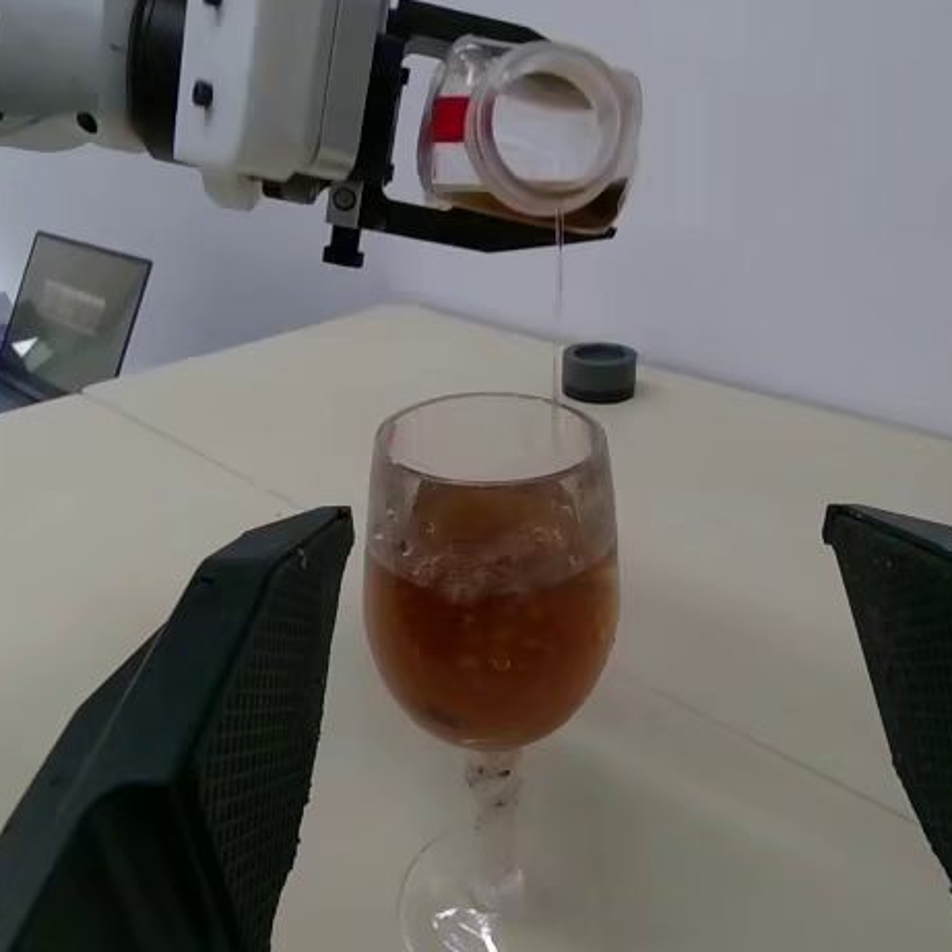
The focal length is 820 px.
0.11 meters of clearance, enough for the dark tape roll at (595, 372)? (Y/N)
Y

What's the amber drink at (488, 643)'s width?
About 0.070 meters

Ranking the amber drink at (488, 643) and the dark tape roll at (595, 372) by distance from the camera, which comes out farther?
The dark tape roll

